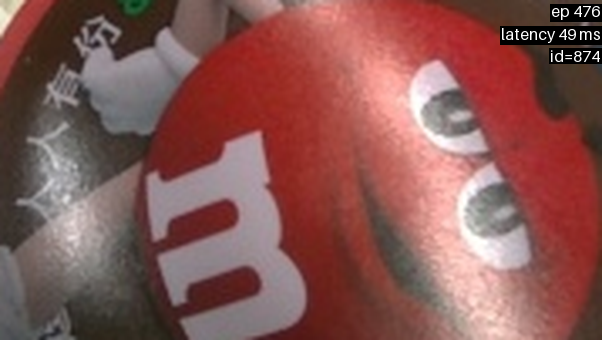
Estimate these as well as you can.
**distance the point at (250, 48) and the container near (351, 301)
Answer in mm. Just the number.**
19

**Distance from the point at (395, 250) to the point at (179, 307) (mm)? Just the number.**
15

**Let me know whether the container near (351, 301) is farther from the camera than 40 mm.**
Yes

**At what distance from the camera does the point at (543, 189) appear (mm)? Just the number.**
54

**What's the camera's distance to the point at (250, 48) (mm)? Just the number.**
53

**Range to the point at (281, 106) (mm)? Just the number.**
52

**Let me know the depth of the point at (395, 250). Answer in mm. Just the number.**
51

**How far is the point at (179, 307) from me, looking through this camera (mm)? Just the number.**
50

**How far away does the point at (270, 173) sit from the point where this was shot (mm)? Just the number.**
51

